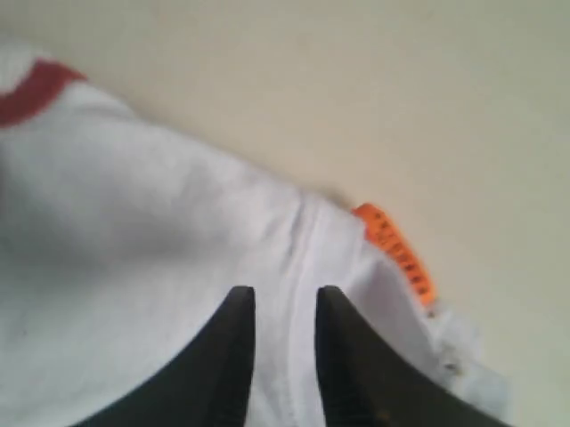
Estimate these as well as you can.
Estimate depth: the surface at (386, 204). In mm, please. Roughly is fine.
It's 190 mm away.
Find the depth of the surface at (430, 322). In mm, please. Roughly is fine.
Around 177 mm.
Which is closer to the camera if you compare the surface at (466, 62) and the surface at (27, 212)?
I'd say the surface at (27, 212).
How far does the surface at (41, 116) lie from the point of view of this shot? In mm, please. Roughly is fine.
I'd say 162 mm.
Which sits in front relative to the camera, the surface at (555, 358) or the surface at (109, 384)?
The surface at (109, 384), I think.
